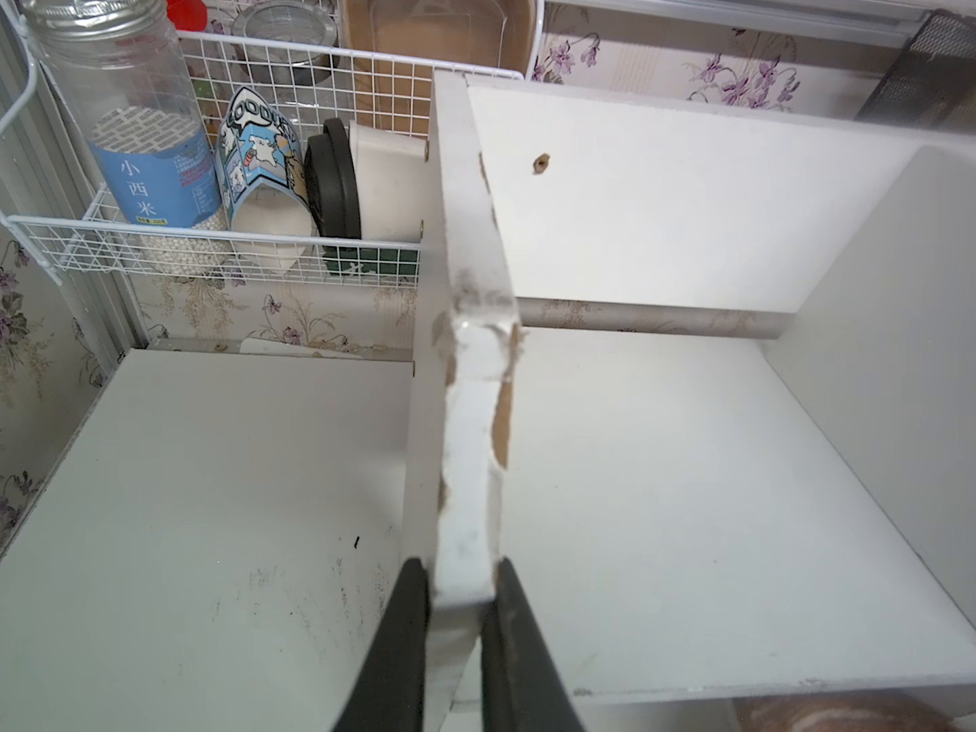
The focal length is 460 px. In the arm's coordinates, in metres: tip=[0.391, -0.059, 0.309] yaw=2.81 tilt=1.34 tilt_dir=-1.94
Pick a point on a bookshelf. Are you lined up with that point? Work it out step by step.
Bookshelf: at (696, 481)
Where the gripper would land if it went straight down: (460, 577)
Error right in the picture ≈ 0.102 m
Error up in the picture ≈ 0.060 m
Picture right, in the arm's axes = (cos(yaw), sin(yaw)) = (cos(2.81), sin(2.81)) = (-0.946, 0.326)
Picture up, in the arm's axes = (-sin(yaw), cos(yaw)) = (-0.326, -0.946)
Move = error right × picture right + error up × picture up = 0.102 × (-0.946, 0.326) + 0.060 × (-0.326, -0.946) = (-0.116, -0.024) m
New position = tip + move = (0.391, -0.059) + (-0.116, -0.024) = (0.275, -0.083) m
Distance to move = √((-0.116)² + (-0.024)²) = 0.118 m
Lined up (within 0.02 m)? 0.118 ≥ 0.02, so no
